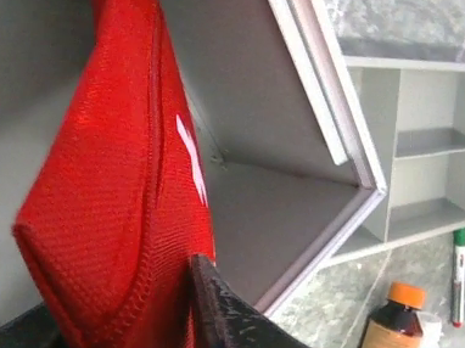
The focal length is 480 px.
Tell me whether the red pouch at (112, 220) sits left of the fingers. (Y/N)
Y
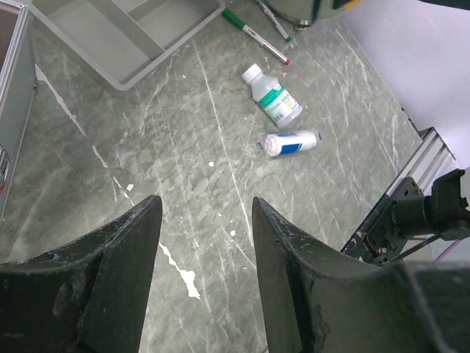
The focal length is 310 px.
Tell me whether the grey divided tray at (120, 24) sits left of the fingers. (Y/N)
Y
